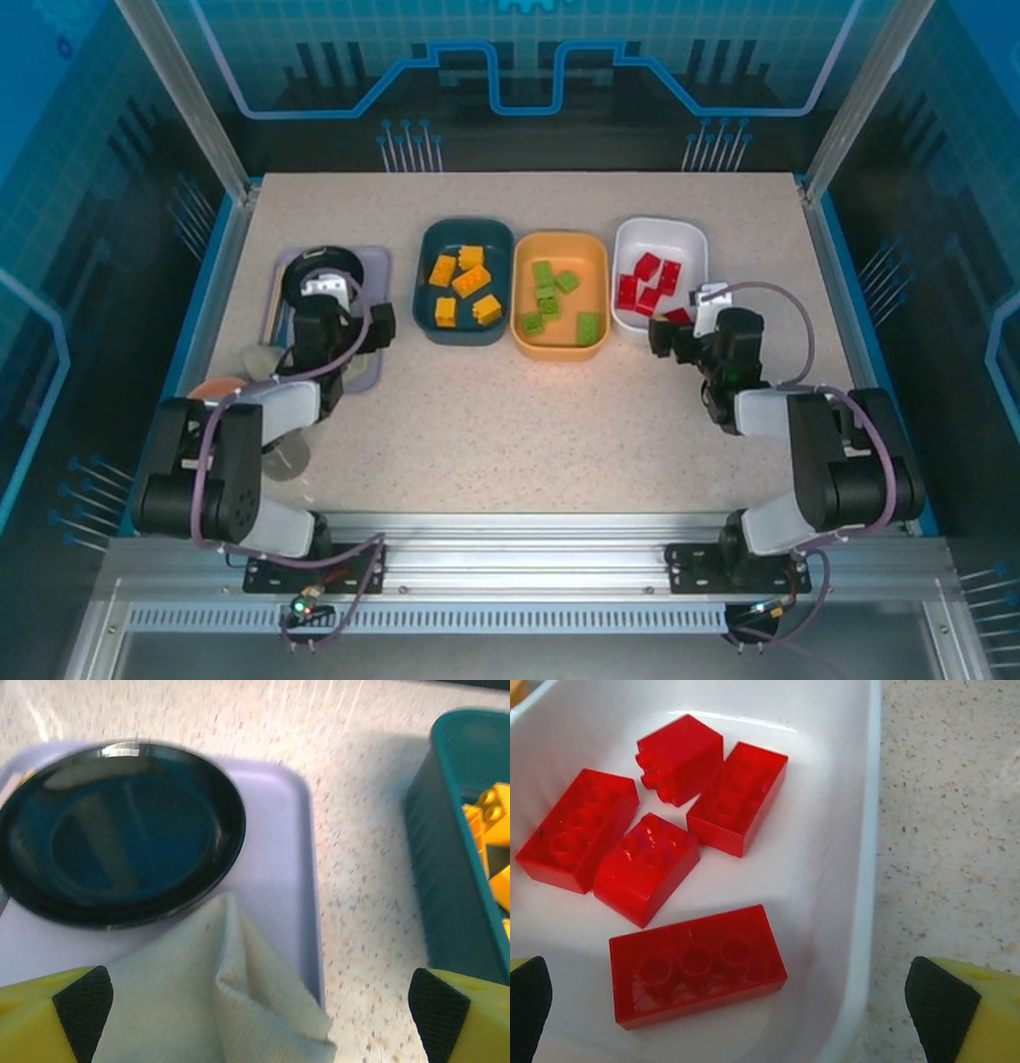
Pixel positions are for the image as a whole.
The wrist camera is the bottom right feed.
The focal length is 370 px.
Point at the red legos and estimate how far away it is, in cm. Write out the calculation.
Location: (694, 964)
Edge pixels: (613, 986), (777, 947)
Apparent span = sqrt((777 - 613)^2 + (986 - 947)^2) = 169 px
Physical span ≈ 6.3 cm
Distance from the camera = focal length * physical span / apparent span = 370 * 6.3 / 169 = 13.8 cm
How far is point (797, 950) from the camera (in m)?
0.165
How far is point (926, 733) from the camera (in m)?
0.263
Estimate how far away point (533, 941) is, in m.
0.168
